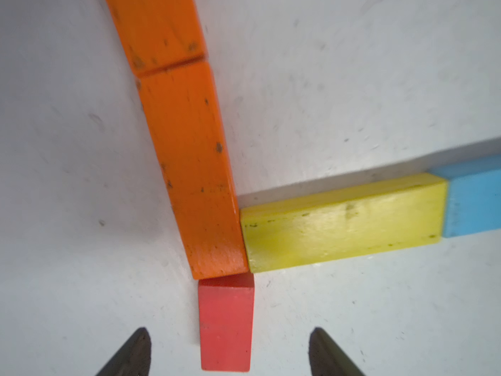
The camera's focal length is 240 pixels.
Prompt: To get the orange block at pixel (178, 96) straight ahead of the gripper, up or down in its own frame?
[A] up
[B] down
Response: A

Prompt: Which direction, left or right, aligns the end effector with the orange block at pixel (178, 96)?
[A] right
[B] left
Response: B

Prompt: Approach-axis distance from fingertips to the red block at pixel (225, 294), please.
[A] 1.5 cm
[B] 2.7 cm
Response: B

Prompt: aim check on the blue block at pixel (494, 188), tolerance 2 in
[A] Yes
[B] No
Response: B

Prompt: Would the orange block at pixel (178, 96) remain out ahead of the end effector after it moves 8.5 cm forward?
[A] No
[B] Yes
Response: A

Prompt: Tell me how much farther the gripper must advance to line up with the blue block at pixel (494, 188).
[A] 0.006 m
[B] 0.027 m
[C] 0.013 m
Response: B

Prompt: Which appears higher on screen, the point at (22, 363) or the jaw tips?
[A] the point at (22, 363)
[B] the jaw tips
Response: B

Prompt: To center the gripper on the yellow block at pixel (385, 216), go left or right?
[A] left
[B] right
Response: B

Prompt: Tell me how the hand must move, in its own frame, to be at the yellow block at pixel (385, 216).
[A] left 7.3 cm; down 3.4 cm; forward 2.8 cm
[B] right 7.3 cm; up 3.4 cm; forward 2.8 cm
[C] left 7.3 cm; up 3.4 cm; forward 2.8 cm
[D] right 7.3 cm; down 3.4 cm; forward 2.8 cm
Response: B

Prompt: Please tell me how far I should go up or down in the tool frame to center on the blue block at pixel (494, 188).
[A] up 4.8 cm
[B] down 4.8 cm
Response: A

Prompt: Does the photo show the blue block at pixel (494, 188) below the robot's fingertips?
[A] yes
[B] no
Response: B

